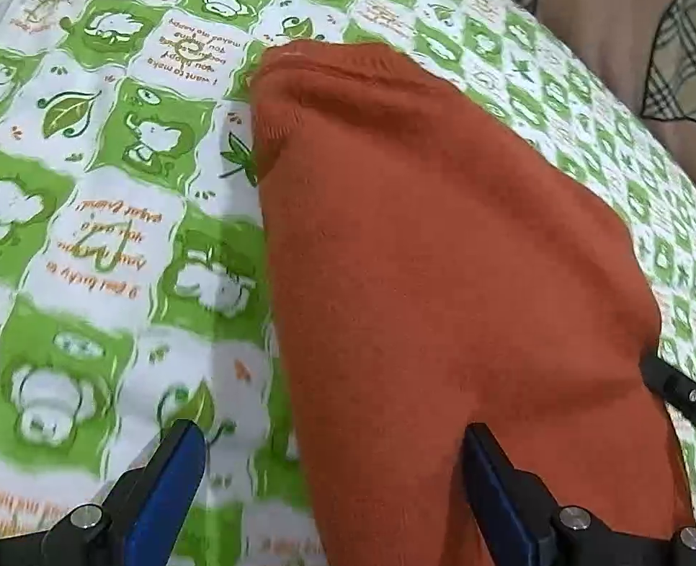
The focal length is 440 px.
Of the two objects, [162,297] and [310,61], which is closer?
[162,297]

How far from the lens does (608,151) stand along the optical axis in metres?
0.35

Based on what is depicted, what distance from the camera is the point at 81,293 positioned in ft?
0.37

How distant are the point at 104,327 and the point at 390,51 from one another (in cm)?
15.8

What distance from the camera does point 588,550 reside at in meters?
0.06

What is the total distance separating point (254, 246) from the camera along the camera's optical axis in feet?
0.49

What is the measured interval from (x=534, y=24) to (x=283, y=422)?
1.294 ft

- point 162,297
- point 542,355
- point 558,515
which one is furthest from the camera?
point 542,355

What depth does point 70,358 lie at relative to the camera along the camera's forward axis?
104 mm

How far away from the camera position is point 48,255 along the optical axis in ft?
0.36

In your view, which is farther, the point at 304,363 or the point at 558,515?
the point at 304,363

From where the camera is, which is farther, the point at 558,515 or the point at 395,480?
the point at 395,480

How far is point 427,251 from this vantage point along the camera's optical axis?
0.466 ft

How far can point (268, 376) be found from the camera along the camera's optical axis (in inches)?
5.21

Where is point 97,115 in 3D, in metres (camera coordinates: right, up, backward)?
(-0.088, 0.062, -0.134)

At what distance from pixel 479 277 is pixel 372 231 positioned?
0.04 m

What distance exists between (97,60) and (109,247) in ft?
0.27

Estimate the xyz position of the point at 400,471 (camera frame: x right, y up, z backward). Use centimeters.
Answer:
(1.3, -4.6, -10.2)

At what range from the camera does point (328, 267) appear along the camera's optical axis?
121 mm

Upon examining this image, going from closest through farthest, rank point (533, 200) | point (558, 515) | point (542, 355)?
point (558, 515) < point (542, 355) < point (533, 200)

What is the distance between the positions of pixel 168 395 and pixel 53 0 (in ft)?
0.59

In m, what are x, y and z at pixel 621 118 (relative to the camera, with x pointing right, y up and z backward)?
(0.287, 0.177, -0.383)

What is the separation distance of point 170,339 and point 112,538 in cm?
6.6
